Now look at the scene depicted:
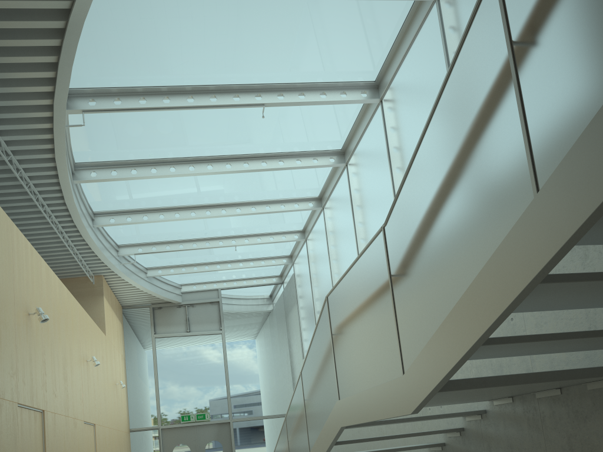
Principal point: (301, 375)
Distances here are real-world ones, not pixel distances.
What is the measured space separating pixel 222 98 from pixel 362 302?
174 inches

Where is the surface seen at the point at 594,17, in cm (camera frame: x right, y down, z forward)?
(90, -110, 154)

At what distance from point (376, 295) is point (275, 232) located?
29.0 ft

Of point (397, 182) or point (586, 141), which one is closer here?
point (586, 141)

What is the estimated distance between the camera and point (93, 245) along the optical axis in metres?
9.51

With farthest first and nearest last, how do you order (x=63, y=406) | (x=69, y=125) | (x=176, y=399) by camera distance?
(x=176, y=399)
(x=63, y=406)
(x=69, y=125)

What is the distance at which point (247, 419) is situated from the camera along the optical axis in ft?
47.5

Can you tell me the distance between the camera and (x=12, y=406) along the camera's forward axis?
5166 mm

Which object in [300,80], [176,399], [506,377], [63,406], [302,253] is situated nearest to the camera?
[506,377]

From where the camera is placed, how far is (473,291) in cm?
229

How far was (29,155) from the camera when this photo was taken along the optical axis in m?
6.46

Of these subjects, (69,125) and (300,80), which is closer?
(69,125)

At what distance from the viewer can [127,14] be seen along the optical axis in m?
5.18

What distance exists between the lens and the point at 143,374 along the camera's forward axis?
14128mm

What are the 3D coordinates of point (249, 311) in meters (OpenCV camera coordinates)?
(-1.55, -1.92, 15.00)

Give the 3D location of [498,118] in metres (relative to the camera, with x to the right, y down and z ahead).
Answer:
(0.80, -1.05, 2.04)

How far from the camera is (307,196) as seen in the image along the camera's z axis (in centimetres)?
1021

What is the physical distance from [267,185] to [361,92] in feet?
9.18

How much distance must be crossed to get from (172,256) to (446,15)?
8538mm

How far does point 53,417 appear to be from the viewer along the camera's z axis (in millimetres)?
6606

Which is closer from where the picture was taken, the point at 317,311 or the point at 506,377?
the point at 506,377

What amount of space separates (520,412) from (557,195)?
123 inches

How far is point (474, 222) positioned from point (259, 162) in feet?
22.7
